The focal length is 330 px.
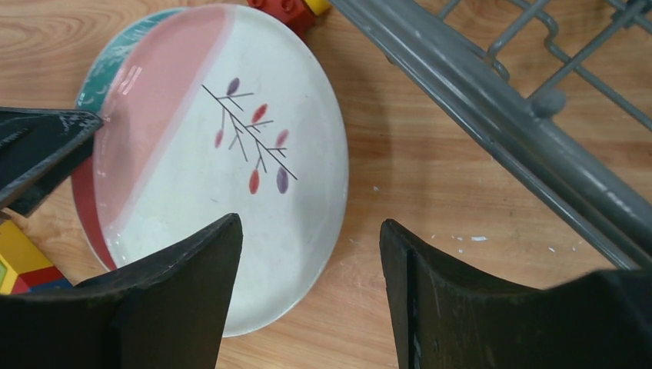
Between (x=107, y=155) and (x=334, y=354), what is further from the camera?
(x=107, y=155)

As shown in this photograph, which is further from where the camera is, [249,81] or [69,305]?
[249,81]

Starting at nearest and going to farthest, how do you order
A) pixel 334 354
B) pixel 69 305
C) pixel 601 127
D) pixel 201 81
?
pixel 69 305 → pixel 601 127 → pixel 201 81 → pixel 334 354

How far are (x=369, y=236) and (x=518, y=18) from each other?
156mm

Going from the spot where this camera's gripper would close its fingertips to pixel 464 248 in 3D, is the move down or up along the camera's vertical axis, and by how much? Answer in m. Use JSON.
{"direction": "down", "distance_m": 0.023}

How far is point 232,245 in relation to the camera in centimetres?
13.6

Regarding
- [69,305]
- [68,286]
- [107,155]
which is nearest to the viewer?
[69,305]

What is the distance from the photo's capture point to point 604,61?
0.176 metres

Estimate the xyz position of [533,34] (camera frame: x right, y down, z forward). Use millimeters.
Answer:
(121, -85, 186)

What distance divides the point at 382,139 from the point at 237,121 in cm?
9.4

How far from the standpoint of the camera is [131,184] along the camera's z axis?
0.247 meters

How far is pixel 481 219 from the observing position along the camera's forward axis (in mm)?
199

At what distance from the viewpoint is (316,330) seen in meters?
0.240

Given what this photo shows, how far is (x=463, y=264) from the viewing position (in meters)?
0.091

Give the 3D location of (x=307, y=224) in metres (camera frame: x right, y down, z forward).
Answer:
(-0.009, 0.024, 0.184)

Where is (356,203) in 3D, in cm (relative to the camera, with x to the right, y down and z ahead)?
(2.3, 1.4, 22.6)

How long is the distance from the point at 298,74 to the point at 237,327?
0.156 m

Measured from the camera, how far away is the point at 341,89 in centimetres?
22.7

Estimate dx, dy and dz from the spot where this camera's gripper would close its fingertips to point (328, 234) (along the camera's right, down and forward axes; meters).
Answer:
(0.009, 0.010, 0.028)

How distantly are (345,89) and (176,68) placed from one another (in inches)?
4.59

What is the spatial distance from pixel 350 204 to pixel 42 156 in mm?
199

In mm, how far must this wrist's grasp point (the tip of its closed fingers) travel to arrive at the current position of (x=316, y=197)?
33

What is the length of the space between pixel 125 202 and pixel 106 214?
0.079ft

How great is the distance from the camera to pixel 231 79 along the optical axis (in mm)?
205

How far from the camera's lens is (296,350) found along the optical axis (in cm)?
24.6

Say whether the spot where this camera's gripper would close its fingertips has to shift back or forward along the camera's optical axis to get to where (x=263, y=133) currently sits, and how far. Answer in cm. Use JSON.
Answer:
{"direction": "forward", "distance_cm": 4.7}

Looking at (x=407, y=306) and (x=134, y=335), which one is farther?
(x=407, y=306)
